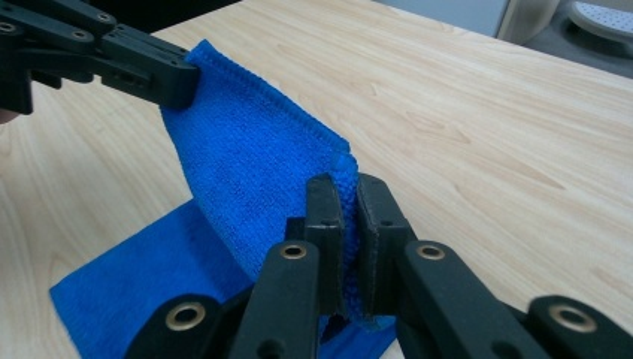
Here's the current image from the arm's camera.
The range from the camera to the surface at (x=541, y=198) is 22.5 centimeters.
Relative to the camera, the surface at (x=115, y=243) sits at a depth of 21.7 centimeters.
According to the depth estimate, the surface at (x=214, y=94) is 15.0 centimeters from the camera.
